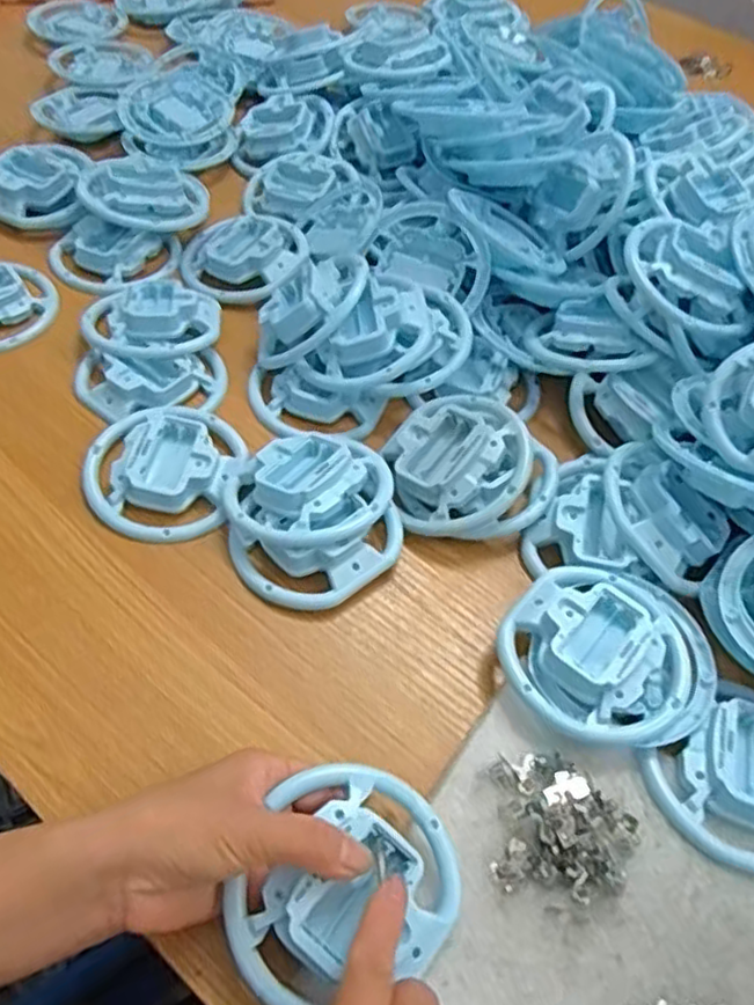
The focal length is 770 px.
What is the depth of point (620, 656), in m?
0.412
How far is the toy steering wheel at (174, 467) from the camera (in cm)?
49.6
